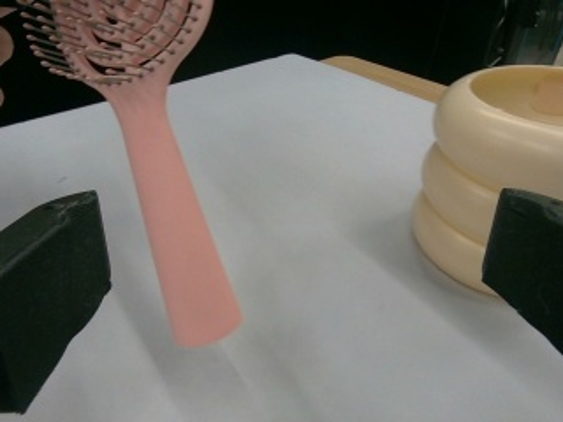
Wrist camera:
- If the pink handle drifted to the left in the image and the pink hairbrush didn't move, would the two get closer horizontally?
= yes
- Reading the image from left to right, which do you come to first, the pink handle or the pink hairbrush?
= the pink hairbrush
